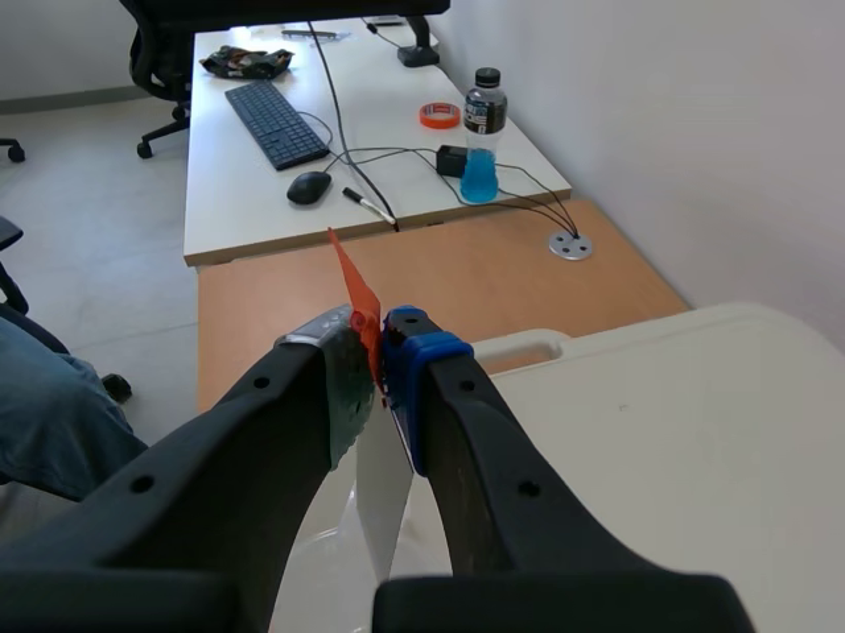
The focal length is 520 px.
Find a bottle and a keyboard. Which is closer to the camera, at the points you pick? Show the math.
Bottle: at (485, 111), depth ~ 79.9 cm
Keyboard: at (288, 141), depth ~ 104.5 cm
Compare the depths: 79.9 < 104.5
Closer: bottle
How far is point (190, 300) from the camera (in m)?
1.714
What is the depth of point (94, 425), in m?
0.917
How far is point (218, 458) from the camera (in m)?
0.071
